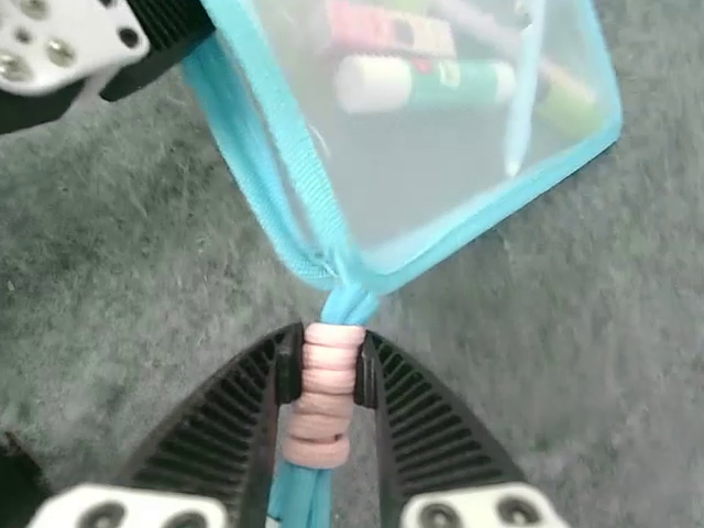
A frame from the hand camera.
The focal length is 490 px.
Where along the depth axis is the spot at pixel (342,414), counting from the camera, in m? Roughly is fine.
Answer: about 0.13 m
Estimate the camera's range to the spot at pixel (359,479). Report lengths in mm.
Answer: about 265 mm
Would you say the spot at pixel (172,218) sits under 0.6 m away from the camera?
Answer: yes
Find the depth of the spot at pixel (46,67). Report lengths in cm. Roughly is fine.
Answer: about 12 cm
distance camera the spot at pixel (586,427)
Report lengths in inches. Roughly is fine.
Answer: about 11 in
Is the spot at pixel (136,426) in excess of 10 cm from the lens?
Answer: yes
